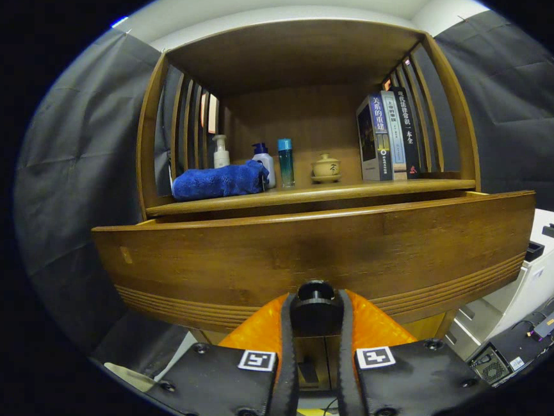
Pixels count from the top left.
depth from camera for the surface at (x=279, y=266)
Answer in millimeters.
151
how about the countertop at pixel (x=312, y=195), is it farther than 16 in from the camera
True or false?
false
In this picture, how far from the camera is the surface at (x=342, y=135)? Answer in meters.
0.575
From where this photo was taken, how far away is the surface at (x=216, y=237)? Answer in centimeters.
15.5
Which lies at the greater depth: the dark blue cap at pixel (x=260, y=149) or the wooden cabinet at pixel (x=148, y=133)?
dark blue cap
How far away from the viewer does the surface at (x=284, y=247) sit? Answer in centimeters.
14.8
